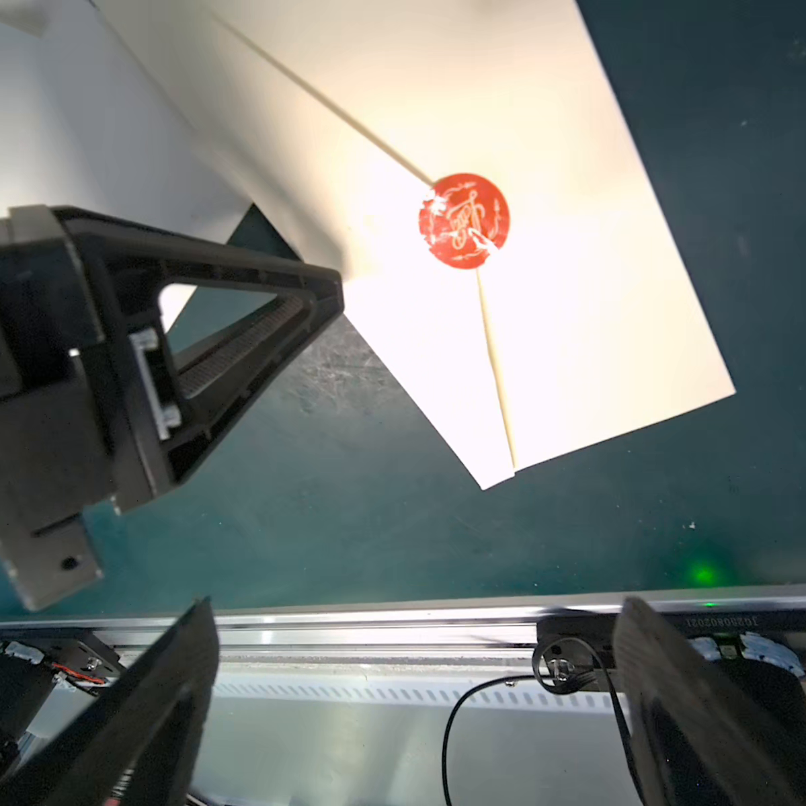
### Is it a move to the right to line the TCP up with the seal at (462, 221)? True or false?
True.

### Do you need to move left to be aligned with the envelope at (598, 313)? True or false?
False.

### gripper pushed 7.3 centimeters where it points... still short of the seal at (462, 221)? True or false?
True.

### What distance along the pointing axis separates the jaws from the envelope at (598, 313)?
3.7 inches.

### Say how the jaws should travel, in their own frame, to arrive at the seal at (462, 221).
0.7 inches right, 2.5 inches up and 3.9 inches forward.

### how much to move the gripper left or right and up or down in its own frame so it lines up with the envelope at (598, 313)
2.7 inches right and 1.3 inches up.

